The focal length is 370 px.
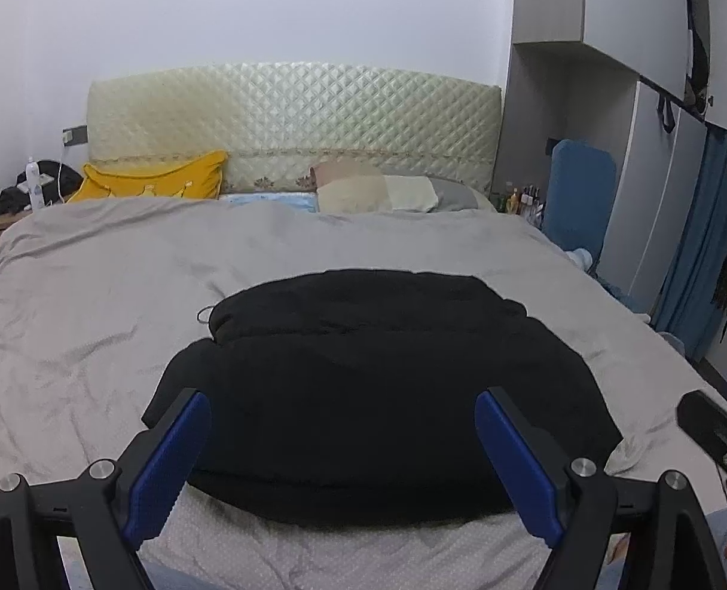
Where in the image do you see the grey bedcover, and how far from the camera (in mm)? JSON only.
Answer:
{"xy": [69, 303], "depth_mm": 567}

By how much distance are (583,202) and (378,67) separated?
36.17 inches

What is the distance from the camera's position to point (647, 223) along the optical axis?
131.4 cm

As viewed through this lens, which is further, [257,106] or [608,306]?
[257,106]

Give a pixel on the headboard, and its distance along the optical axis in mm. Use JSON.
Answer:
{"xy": [292, 126], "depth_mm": 1257}

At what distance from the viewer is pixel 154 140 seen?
115.0cm

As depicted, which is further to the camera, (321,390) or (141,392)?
(141,392)

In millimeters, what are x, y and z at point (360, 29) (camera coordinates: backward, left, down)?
(-1171, -3, -1037)

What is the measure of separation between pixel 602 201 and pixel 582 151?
235 mm

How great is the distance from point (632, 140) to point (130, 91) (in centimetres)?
196.4

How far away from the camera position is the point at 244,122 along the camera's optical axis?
3.959ft

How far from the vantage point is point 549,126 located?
1.446 meters

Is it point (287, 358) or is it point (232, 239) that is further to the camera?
point (232, 239)

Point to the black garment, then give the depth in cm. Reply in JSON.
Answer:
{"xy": [379, 385], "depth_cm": 31.7}

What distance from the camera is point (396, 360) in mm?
332

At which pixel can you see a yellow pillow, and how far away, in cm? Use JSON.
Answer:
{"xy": [151, 183], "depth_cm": 108.3}

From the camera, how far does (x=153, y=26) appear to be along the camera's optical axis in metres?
0.980

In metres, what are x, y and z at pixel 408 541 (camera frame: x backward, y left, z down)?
(-0.309, -0.048, 0.248)

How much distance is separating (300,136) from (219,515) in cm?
127.4

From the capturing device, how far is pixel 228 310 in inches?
17.70

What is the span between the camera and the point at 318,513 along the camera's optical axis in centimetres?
28.2
